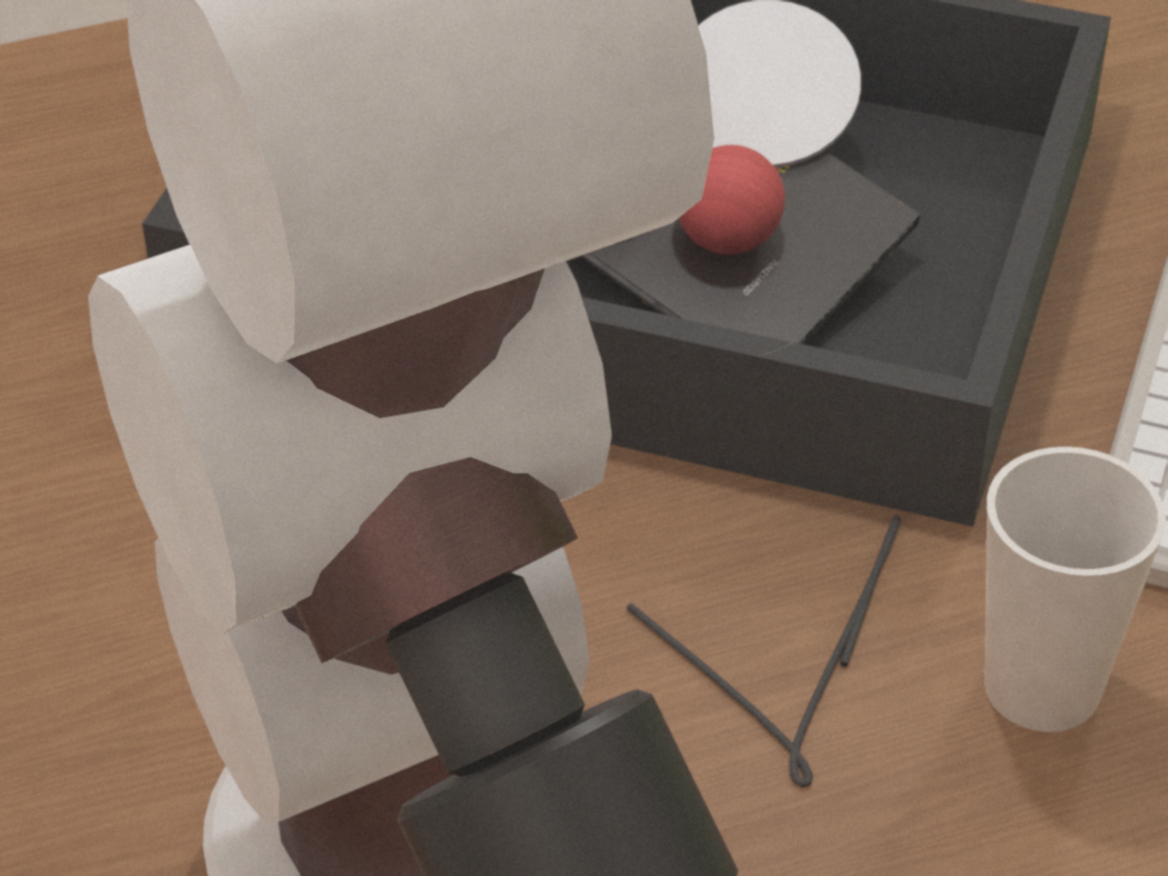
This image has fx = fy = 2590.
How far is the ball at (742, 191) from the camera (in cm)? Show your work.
Real size ≈ 5.1 cm
Endpoints: (713, 251), (761, 154)
Size in the image = sqrt((761 - 713)^2 + (251 - 154)^2) = 108 px
Distance from the camera = focal length * real size / size in the image = 2590 * 5.1 / 108 = 122.3 cm
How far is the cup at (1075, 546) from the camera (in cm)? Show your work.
Real size ≈ 12.1 cm
Endpoints: (1072, 728), (1077, 447)
Size in the image = sqrt((1077 - 1072)^2 + (728 - 447)^2) = 281 px
Distance from the camera = focal length * real size / size in the image = 2590 * 12.1 / 281 = 111.5 cm
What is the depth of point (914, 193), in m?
1.328
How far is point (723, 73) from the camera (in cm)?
129.3
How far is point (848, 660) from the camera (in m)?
1.106
